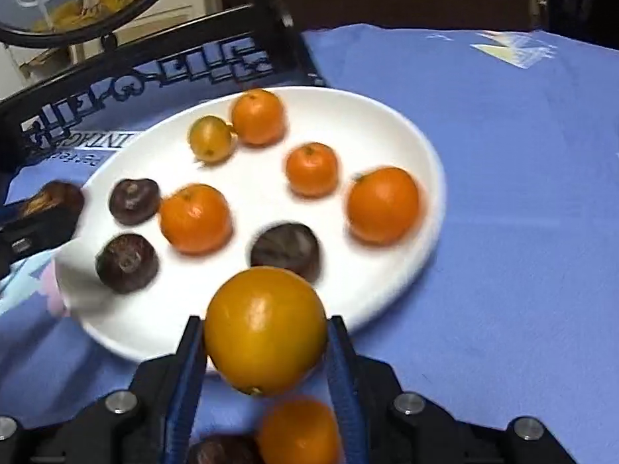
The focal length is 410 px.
Would you mind estimating how wide the orange is in centimetres?

about 3.7 cm

Say which is nearer to the lens: the blue tablecloth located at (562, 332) or the orange.

the orange

